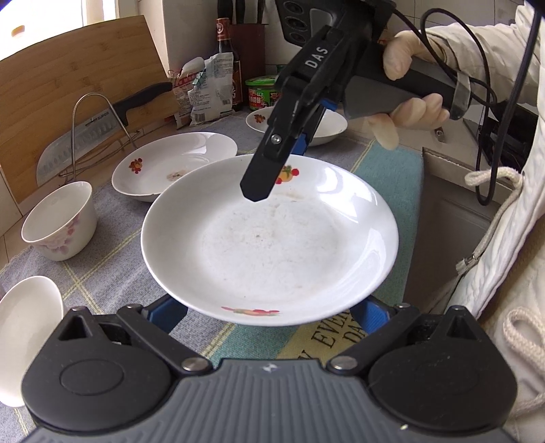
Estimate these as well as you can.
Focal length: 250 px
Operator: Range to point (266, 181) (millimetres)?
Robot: 132 millimetres
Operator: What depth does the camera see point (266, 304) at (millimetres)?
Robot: 136 millimetres
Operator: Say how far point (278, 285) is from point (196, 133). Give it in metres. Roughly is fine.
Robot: 0.32 metres
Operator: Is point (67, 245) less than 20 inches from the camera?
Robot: yes
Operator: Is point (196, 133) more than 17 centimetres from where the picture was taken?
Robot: yes
